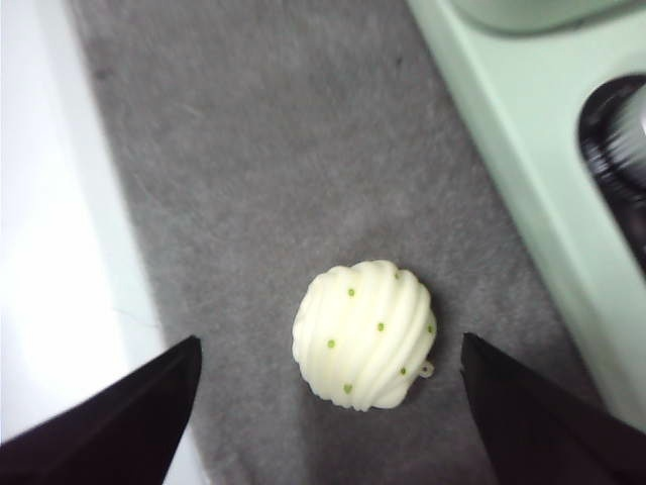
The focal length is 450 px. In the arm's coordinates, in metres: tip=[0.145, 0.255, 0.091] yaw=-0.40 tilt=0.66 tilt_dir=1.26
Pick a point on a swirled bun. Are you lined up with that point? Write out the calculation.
Swirled bun: pixel (365, 334)
Spot straight below the gripper: (339, 355)
Gap right in the picture: about 0.009 m
Gap up in the picture: about 0.007 m
Picture right, in the arm's axes = (cos(yaw), sin(yaw)) = (cos(-0.40), sin(-0.40)) = (0.921, -0.389)
Picture up, in the arm's axes = (-sin(yaw), cos(yaw)) = (0.389, 0.921)
Move = gap right * picture right + gap up * picture up = 0.009 * (0.921, -0.389) + 0.007 * (0.389, 0.921) = (0.011, 0.003) m
Target = tip + move = (0.145, 0.255) + (0.011, 0.003) = (0.156, 0.258) m
Distance to move = sqrt(0.011^2 + 0.003^2) = 0.011 m
Lined up (within 0.02 m)? 0.011 < 0.02, so yes
